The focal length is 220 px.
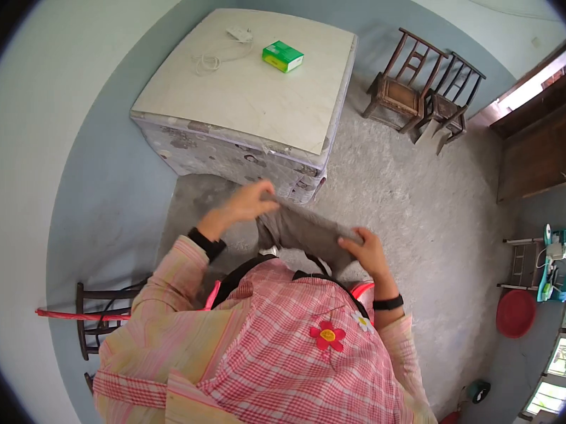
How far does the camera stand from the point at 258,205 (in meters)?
0.462

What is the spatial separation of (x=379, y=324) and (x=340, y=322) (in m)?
0.190

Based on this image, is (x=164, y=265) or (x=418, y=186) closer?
(x=164, y=265)

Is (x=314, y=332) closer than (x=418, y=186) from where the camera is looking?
Yes

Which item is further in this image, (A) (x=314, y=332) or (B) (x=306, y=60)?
(B) (x=306, y=60)

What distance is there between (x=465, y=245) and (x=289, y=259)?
5.032 feet

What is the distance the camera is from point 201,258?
1.245 ft

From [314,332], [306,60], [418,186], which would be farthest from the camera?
[418,186]

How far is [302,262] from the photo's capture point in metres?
1.317

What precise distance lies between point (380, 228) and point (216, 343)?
1423mm

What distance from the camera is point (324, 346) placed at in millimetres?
197

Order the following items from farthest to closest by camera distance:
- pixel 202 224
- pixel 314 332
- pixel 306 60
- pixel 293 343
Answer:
pixel 306 60, pixel 202 224, pixel 314 332, pixel 293 343

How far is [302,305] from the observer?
0.255m

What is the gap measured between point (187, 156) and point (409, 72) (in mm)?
1539

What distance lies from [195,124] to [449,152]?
2.008 m

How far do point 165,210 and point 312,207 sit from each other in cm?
93.3

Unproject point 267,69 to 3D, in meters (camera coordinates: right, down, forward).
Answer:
(-0.068, -0.578, 0.744)

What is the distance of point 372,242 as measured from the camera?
43.5 centimetres

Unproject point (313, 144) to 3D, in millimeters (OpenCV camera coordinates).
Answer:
(100, -223, 690)

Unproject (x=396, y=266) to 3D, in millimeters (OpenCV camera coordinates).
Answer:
(801, 390, 1359)

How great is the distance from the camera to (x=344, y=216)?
1.378m

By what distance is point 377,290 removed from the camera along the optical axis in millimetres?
403

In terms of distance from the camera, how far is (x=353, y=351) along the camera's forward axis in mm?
205
